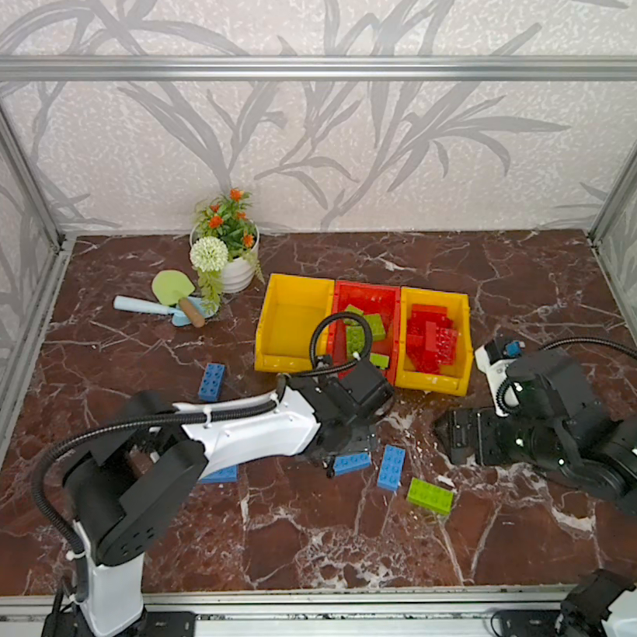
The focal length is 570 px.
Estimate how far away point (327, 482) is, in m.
0.904
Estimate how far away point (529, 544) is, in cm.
83.4
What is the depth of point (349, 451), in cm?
81.1
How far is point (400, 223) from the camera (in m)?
1.255
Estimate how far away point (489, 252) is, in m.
1.203
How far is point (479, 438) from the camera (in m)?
0.654
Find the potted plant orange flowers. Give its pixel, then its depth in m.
(224, 247), 1.010 m
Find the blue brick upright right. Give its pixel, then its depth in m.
(388, 478), 0.881 m
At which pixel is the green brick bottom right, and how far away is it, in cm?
(423, 492), 86.6 cm
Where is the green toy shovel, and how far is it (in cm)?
(171, 288), 113.5 cm
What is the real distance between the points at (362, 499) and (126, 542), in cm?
48.4
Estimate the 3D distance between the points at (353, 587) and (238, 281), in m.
0.555
